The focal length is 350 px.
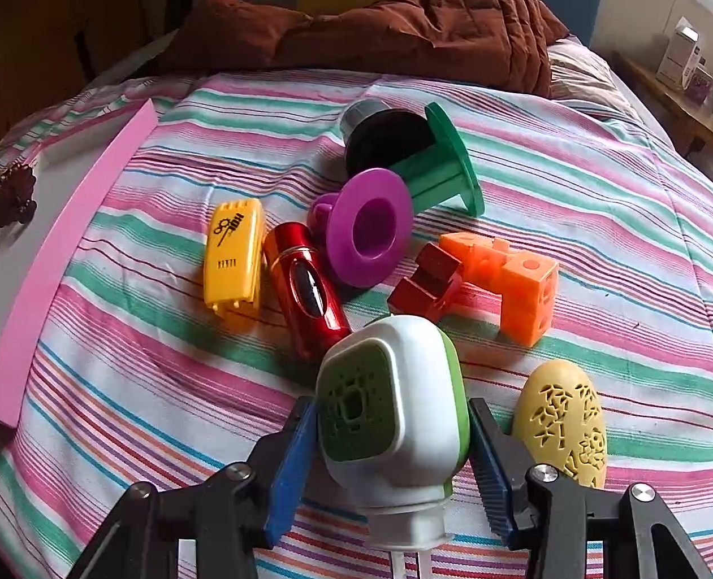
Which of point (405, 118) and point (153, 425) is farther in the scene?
point (405, 118)

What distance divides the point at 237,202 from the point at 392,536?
0.16m

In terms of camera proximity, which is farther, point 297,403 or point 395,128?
point 395,128

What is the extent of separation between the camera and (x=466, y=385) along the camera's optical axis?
0.14 meters

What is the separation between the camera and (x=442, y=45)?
0.30 meters

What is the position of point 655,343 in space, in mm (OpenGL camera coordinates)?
(180, -30, -151)

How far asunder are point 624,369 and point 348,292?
15.5cm

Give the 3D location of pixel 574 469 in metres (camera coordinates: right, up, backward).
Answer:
(0.077, -0.064, -0.094)

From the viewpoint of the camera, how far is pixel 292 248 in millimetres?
156

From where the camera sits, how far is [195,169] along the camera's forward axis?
231 millimetres

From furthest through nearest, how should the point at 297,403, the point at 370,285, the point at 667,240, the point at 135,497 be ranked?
the point at 667,240 → the point at 370,285 → the point at 297,403 → the point at 135,497

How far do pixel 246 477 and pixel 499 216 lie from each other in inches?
7.89

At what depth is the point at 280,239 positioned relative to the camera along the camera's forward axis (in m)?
0.16

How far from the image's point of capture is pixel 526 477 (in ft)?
0.23

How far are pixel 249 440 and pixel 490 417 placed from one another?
0.09m

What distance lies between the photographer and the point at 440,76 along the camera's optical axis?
1.048 feet

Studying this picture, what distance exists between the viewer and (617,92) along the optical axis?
0.35m

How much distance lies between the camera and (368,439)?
0.09 meters

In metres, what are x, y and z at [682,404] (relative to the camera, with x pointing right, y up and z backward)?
(0.186, -0.063, -0.126)

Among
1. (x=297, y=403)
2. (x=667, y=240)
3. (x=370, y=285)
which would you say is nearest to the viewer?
(x=297, y=403)

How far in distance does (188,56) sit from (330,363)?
442mm

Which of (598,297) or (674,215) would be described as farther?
(674,215)

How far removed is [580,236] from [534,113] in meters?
0.18
